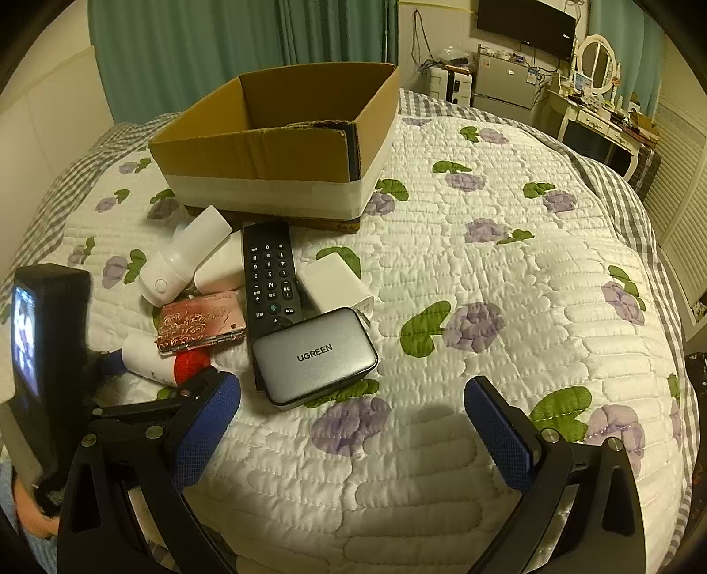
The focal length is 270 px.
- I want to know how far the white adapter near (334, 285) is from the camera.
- ~7.9 in
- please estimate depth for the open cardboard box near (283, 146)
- ~6.5 in
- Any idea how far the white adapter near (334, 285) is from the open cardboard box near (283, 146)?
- ~4.3 in
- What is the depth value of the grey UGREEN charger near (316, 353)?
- ~5.8 in
